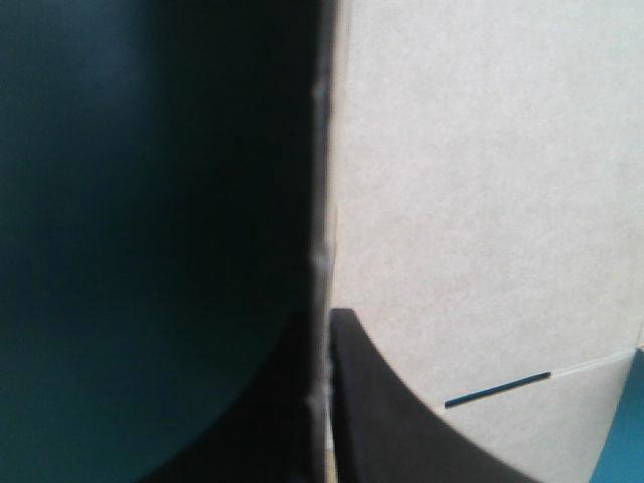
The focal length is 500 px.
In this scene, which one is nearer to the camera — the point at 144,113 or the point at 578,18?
the point at 144,113

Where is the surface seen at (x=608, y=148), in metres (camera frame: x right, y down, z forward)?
(0.113, -0.027, 0.197)

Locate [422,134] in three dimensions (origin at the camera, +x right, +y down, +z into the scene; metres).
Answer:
(0.034, -0.027, 0.161)

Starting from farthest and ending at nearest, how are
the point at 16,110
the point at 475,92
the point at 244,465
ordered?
the point at 475,92 → the point at 16,110 → the point at 244,465

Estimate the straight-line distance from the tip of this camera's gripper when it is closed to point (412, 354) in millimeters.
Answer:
82

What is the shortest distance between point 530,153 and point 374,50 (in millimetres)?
75

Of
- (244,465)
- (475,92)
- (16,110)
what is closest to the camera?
(244,465)

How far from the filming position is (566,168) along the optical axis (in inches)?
7.52

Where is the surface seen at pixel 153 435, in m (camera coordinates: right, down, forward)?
(-0.051, 0.068, 0.155)

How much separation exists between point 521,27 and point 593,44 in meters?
0.034

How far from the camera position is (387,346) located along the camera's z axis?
185 millimetres

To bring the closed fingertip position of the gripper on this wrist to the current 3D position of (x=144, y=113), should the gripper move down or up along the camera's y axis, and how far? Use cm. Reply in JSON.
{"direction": "up", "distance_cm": 5.7}

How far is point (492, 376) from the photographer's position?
0.215 m

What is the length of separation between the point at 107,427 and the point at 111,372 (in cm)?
1.9

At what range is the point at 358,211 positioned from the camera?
0.530 feet

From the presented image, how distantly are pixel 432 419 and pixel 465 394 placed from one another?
0.154m

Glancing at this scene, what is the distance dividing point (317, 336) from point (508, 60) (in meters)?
0.116

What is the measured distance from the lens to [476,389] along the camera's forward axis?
214mm

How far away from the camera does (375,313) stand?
17.8 centimetres

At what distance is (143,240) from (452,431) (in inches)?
3.69

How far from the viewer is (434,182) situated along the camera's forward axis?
169 millimetres

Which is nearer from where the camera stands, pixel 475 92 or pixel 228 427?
pixel 228 427

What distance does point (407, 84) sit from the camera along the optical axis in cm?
15.3

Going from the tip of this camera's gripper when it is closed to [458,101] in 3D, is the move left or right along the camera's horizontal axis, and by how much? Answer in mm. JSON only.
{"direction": "right", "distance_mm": 44}

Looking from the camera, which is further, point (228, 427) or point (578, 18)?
point (578, 18)

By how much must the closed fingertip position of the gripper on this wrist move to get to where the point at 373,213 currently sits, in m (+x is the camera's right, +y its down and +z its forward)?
(0.017, -0.033, 0.044)

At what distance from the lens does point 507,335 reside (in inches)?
8.24
